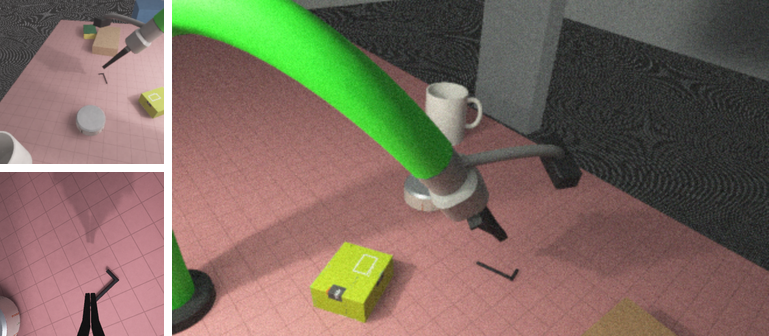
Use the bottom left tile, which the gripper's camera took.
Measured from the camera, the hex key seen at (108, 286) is 18.0 centimeters away.
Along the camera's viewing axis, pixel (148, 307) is 16.8 centimeters out.
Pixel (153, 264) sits 17.0 centimeters from the camera.
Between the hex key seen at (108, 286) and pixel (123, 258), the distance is 4.9 centimeters.
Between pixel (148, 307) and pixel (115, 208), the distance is 15.6 centimeters.
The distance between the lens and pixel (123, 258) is 18.1 centimeters.
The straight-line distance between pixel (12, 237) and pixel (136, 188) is 23.6 centimeters.
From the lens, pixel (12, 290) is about 23.1 centimeters away.
